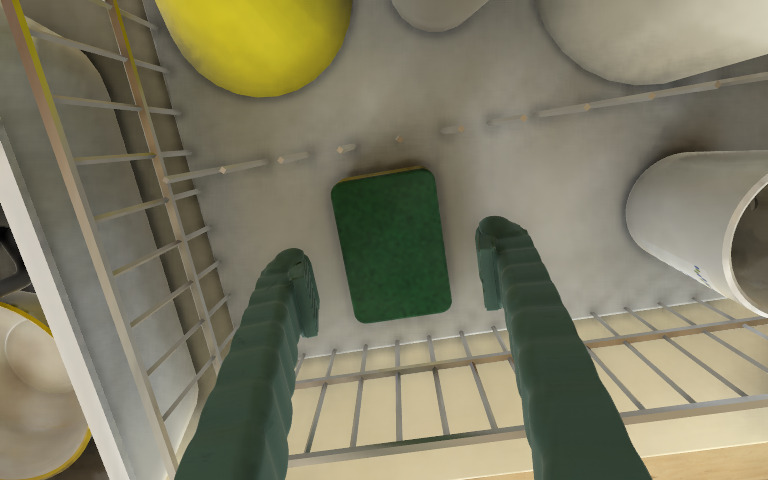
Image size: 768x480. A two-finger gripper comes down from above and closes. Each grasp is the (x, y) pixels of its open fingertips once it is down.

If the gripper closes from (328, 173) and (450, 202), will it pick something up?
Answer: No

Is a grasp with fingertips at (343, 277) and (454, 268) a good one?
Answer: Yes

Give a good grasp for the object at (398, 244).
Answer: [[331, 250], [455, 230]]

